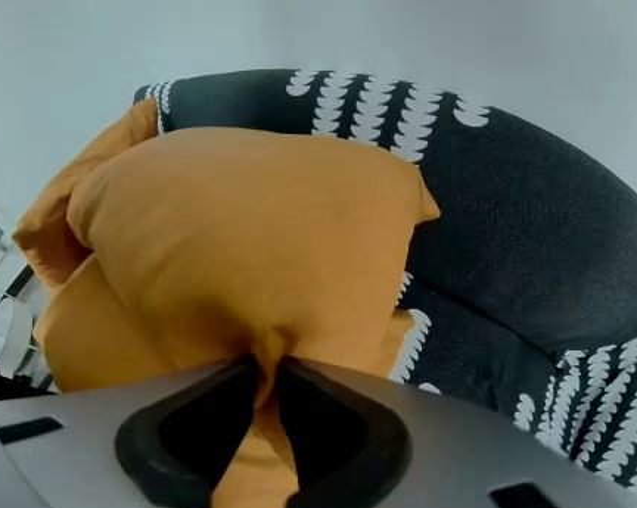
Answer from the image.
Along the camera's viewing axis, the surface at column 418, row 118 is 28.1 centimeters out.
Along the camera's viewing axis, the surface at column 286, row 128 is 37.9 centimeters out.
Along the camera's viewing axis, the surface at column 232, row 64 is 38.7 centimeters out.
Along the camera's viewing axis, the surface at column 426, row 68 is 26.7 centimeters out.
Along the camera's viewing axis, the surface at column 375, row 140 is 32.3 centimeters out.
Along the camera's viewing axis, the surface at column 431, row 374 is 31.9 centimeters out.
